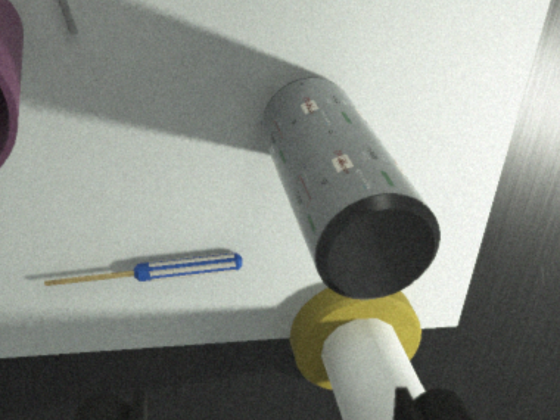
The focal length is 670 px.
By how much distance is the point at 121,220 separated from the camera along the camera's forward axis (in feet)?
1.306

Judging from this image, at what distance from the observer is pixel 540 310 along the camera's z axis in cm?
51.5

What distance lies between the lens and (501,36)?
1.262 ft

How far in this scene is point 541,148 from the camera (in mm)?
435

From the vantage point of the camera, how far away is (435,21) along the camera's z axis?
14.64 inches

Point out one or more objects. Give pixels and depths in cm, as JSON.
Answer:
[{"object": "can", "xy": [348, 192], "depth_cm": 27.2}, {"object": "screwdriver", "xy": [168, 268], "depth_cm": 41.1}]

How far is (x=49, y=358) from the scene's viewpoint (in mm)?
448

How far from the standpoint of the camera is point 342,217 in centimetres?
26.6

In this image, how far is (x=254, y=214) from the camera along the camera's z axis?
415 millimetres
